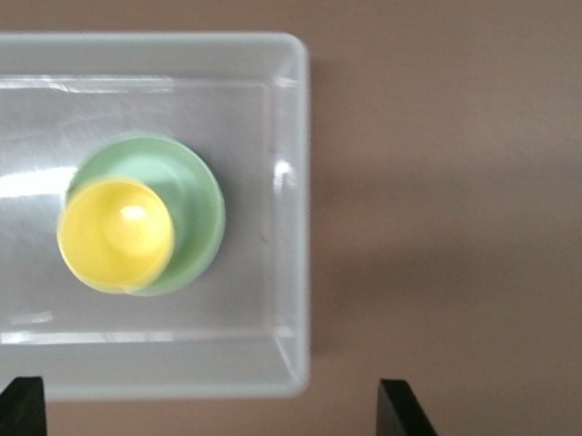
(1) Say whether the cup located at (118, 232) is left of the gripper. True or false?
Solution: True.
(2) Tool tip moves 27 centimeters along its heading. Still short of the cup located at (118, 232) afterwards? True or false?
Solution: False.
